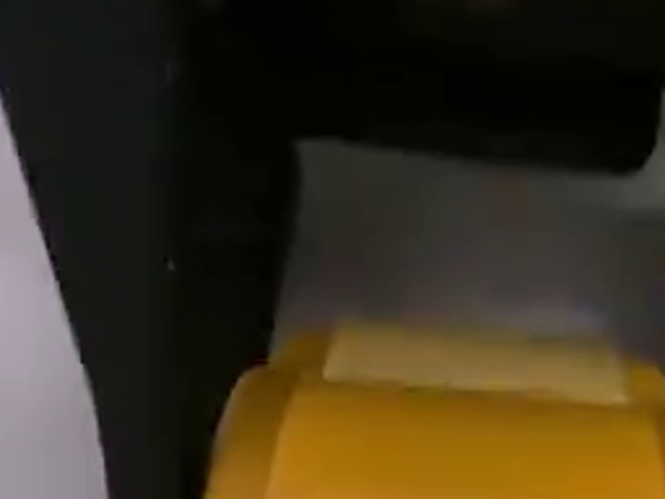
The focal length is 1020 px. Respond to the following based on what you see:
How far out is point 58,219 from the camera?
103 millimetres

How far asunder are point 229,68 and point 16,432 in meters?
0.068

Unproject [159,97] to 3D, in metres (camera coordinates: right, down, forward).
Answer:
(-0.016, -0.014, 0.097)

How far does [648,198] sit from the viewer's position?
16.1cm

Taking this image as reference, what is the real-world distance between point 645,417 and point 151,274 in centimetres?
5.0

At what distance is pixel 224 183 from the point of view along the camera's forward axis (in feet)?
0.362

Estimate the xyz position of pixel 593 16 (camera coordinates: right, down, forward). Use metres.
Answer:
(0.025, -0.022, 0.099)

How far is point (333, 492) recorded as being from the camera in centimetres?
8.8

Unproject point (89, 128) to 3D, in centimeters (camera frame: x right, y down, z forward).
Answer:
(-2.2, -1.1, 9.9)

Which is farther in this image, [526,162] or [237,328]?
[526,162]

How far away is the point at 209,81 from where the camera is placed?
0.103 m

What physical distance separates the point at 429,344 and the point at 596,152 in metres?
0.052

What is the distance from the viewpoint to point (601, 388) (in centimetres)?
10.5

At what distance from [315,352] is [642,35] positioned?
0.158ft

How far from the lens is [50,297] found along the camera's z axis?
157 millimetres

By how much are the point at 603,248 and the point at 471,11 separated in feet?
0.214

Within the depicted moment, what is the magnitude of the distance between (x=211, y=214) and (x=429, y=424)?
3.2 centimetres

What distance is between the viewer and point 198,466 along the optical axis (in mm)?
112

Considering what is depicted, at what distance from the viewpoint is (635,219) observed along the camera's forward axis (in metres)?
0.159
